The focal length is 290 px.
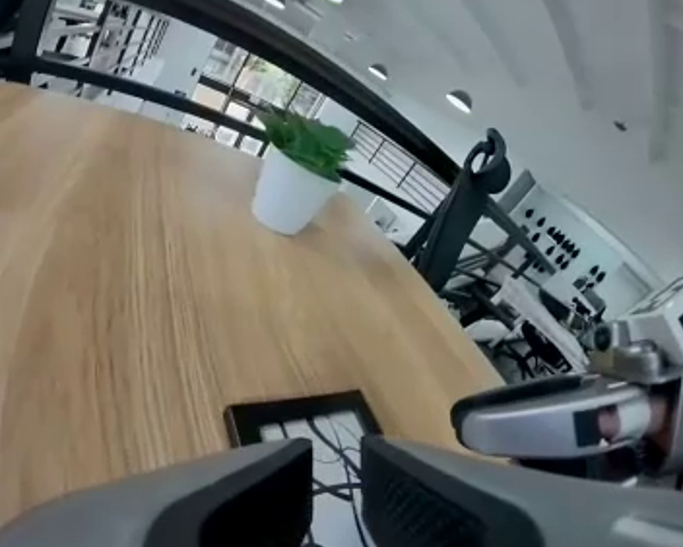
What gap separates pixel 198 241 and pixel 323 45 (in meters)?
7.536

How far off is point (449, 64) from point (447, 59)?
226 millimetres

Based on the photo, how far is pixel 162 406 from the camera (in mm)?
145

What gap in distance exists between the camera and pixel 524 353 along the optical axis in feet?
9.525

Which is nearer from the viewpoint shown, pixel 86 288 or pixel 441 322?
pixel 86 288

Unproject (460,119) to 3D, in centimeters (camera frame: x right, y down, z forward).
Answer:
(266.3, -348.6, 600.8)

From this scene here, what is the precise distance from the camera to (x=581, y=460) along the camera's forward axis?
0.110m

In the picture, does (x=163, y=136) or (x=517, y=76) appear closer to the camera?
(x=163, y=136)

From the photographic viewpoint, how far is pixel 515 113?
5.130 meters

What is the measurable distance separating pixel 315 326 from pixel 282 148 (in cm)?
21.5

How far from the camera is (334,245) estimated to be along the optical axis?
0.472 metres

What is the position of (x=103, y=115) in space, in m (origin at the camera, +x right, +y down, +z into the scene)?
(-0.386, -0.269, 0.374)

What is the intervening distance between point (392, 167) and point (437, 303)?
7317mm

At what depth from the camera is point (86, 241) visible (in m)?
0.196

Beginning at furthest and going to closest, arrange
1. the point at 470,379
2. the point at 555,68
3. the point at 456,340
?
the point at 555,68, the point at 456,340, the point at 470,379

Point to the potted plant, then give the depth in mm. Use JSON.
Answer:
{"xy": [303, 171], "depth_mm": 335}

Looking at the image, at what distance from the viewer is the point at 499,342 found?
9.399ft

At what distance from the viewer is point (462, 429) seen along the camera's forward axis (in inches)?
5.83
